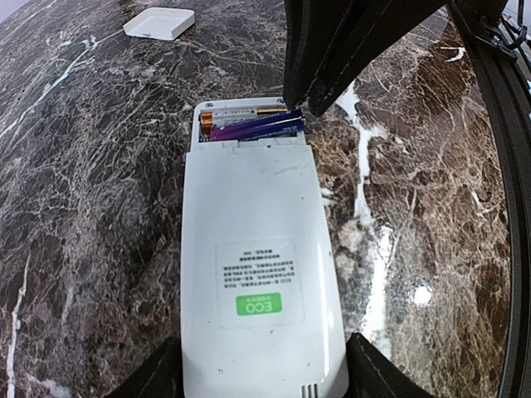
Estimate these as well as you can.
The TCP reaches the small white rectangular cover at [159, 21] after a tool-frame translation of 8.5 cm left, 14.3 cm up and 17.3 cm forward.
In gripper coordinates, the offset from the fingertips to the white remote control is 0.3 cm left, 2.8 cm up and 1.6 cm forward.
